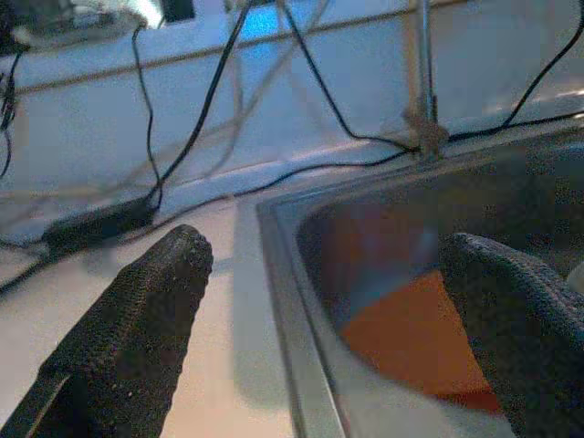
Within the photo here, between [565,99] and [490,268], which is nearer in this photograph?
[490,268]

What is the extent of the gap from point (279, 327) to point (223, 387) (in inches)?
2.24

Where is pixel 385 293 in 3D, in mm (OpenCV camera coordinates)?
(131, 104, 524)

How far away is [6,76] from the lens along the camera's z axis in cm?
43.8

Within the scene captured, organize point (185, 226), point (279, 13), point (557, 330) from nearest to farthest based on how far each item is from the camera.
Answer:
point (557, 330)
point (185, 226)
point (279, 13)

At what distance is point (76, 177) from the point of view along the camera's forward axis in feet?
1.660

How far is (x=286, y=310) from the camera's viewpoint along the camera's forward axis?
27.6 cm

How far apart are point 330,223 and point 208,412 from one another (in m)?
0.302

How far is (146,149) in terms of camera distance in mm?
502

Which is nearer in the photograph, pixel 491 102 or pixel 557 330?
pixel 557 330

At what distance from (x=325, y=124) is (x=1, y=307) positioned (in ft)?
1.463

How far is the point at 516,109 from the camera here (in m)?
0.573

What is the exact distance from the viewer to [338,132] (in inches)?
21.49

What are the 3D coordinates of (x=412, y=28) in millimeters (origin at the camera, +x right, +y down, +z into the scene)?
(164, -263, 501)

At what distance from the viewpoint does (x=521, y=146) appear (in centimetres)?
52.5

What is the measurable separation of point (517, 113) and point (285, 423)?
1.990 ft

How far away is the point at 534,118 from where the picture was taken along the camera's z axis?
0.591 meters

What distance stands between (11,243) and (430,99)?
0.615 m

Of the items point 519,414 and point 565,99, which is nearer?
point 519,414

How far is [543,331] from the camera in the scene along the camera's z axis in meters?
0.064

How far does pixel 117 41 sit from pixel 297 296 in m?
0.383

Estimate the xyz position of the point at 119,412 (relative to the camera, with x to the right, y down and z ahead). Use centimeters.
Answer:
(-2.9, 3.2, 6.0)

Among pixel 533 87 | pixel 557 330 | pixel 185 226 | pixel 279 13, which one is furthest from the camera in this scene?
pixel 533 87
